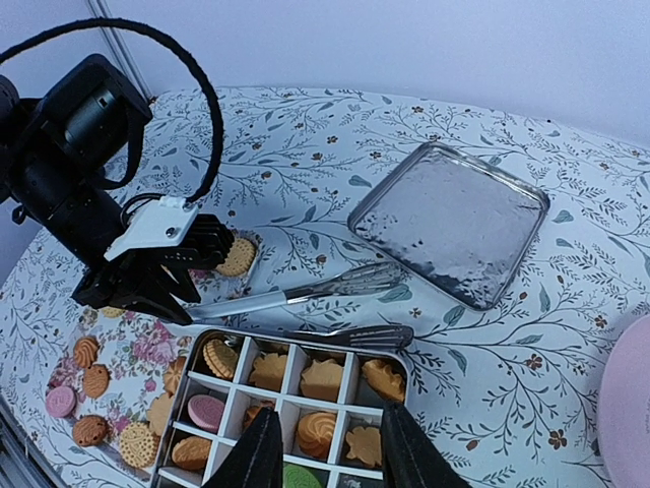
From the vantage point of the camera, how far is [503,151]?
16.47 inches

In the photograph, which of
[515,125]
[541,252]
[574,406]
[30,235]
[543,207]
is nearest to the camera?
[574,406]

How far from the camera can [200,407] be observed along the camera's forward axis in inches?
9.99

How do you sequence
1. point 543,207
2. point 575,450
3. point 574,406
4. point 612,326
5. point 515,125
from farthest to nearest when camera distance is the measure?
1. point 515,125
2. point 543,207
3. point 612,326
4. point 574,406
5. point 575,450

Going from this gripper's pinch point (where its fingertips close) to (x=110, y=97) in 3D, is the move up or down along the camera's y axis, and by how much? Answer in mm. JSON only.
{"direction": "up", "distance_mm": 148}

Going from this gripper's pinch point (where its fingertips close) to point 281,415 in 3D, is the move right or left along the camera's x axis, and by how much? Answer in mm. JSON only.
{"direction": "left", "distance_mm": 35}

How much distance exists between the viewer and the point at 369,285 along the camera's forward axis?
1.120ft

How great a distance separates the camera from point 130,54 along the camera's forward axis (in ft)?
2.12

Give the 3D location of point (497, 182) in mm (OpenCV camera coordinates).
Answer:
(212, -74, 389)

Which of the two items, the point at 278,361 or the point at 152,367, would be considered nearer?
the point at 278,361

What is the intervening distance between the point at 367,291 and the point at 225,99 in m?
0.50

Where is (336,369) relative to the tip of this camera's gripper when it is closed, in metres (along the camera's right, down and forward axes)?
(0.007, 0.053, 0.181)

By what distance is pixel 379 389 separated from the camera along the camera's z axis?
247 millimetres

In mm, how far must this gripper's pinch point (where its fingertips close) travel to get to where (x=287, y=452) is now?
187

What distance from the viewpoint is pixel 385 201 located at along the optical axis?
1.305ft

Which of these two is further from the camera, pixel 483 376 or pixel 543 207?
pixel 543 207

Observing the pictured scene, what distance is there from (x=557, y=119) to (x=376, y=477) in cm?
56.1

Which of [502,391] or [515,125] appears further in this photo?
[515,125]

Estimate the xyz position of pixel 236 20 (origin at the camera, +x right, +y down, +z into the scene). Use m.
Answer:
(-0.163, -0.400, 0.525)

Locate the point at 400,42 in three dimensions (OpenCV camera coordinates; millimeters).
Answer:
(116, -310, 468)

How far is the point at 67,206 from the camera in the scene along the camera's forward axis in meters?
0.20

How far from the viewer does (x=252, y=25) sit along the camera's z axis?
1.725 feet

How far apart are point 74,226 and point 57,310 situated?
0.973ft

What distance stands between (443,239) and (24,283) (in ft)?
2.16

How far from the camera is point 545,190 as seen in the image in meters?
0.37

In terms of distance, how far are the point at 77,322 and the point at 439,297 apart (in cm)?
42.9

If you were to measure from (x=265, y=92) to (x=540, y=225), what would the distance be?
523mm
